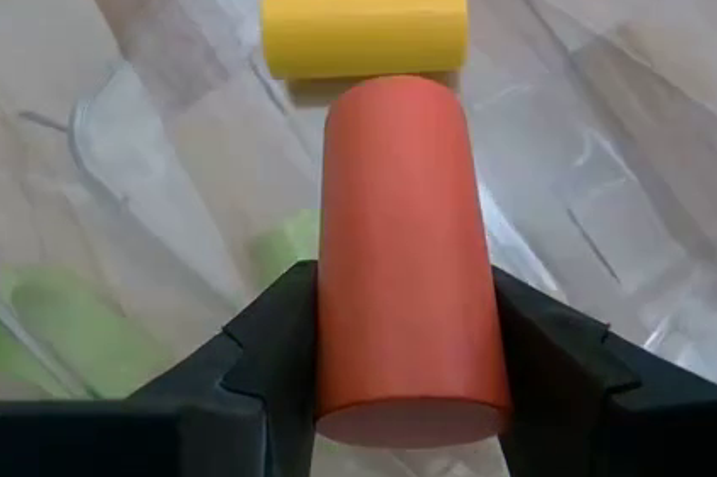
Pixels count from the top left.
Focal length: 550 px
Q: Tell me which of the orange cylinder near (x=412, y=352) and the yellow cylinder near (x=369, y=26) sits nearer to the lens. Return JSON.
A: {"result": "orange cylinder"}
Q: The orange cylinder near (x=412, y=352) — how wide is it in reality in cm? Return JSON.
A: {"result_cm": 2.8}
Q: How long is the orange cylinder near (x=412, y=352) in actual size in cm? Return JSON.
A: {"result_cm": 6.5}
